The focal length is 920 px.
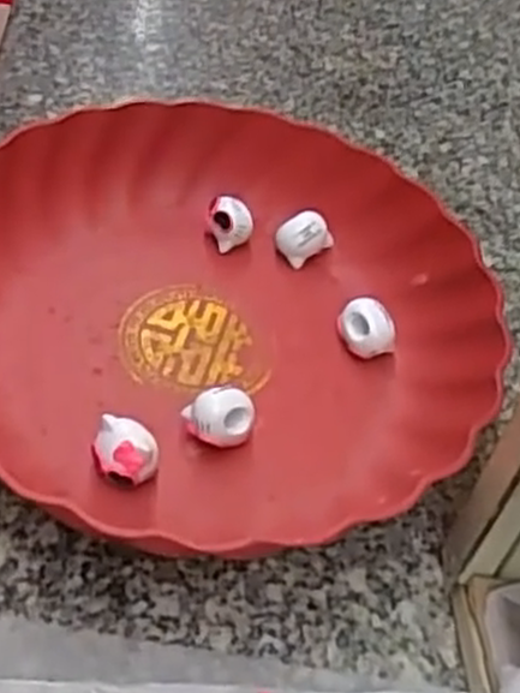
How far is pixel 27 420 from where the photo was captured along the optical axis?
1.231ft

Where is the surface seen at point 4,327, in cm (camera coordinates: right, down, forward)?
(-11.3, -0.8, 40.2)

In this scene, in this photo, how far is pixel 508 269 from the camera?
49.4 centimetres

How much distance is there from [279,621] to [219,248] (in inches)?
7.43

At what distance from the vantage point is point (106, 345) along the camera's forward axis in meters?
0.408

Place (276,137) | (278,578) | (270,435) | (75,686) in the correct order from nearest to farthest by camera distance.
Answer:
(75,686) → (278,578) → (270,435) → (276,137)

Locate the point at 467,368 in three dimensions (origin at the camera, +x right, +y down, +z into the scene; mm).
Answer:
(86, 8, 400)

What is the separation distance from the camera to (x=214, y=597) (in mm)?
344

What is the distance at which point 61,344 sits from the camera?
404 millimetres

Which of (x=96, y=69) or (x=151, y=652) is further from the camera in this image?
(x=96, y=69)

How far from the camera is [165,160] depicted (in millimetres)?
472

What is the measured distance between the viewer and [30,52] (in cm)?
57.2

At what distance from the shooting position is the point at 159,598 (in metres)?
0.340

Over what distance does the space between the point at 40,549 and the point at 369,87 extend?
38.5cm

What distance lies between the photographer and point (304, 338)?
1.428 ft

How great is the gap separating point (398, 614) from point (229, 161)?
0.775 ft

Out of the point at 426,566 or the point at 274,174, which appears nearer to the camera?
the point at 426,566

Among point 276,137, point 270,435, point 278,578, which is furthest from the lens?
point 276,137

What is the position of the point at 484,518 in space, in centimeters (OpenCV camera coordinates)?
(7.3, 5.5, 32.5)

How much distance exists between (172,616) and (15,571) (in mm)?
58

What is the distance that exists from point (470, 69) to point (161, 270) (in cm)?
30.9

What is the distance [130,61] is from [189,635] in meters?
0.378

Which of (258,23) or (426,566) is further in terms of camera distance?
(258,23)
